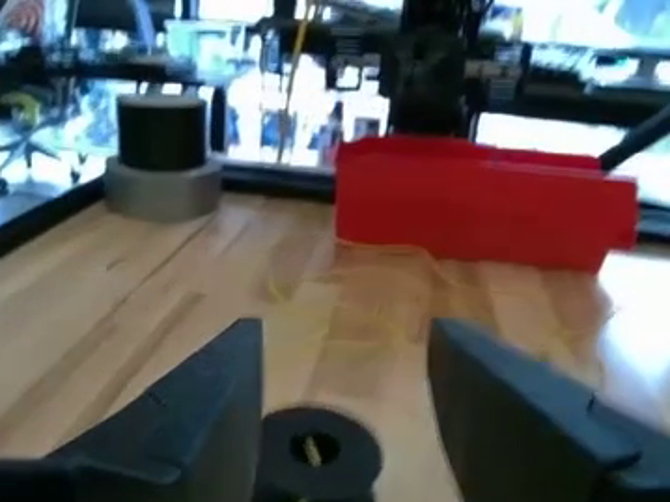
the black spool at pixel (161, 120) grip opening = 3.9 inches
